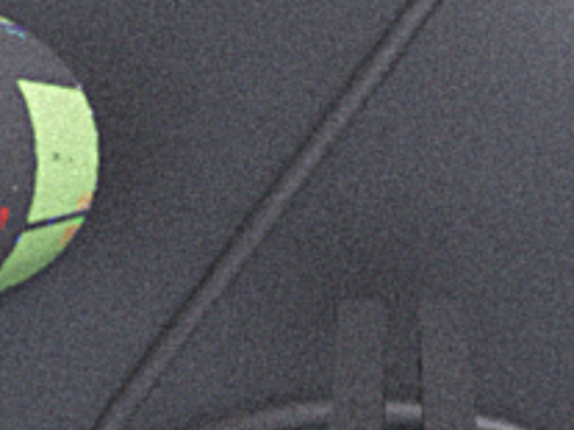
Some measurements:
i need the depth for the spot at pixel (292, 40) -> ~22.0 centimeters
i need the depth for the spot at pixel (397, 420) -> ~21.9 centimeters
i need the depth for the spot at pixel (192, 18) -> ~22.1 centimeters
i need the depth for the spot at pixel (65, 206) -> ~20.2 centimeters
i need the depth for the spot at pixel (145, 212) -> ~22.6 centimeters
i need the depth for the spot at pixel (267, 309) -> ~22.5 centimeters
